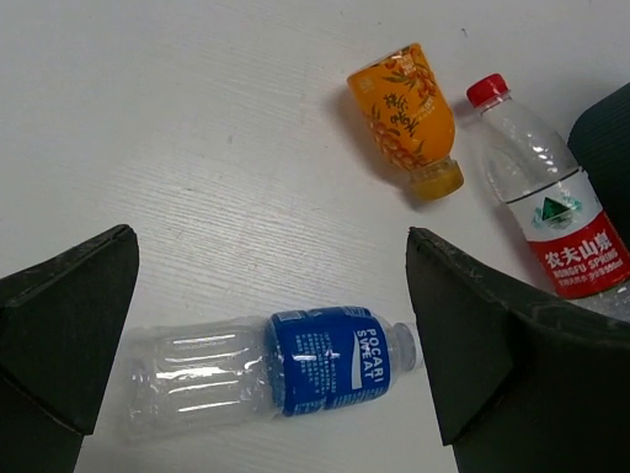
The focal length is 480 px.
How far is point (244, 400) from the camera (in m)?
0.331
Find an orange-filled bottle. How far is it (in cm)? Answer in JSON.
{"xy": [396, 91], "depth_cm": 35.3}
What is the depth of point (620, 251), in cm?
36.3
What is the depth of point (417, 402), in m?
0.359
